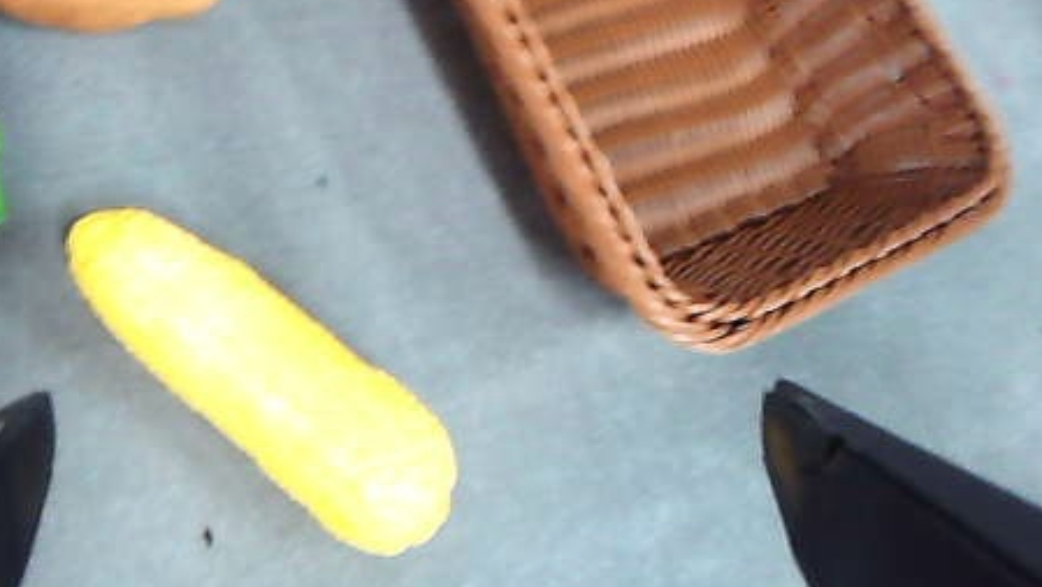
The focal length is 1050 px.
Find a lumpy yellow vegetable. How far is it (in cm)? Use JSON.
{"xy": [330, 425], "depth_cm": 28.9}
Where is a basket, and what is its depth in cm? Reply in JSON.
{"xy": [743, 107], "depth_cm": 45.2}
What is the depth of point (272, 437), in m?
0.288
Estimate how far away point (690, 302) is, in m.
0.325
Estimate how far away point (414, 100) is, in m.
0.393
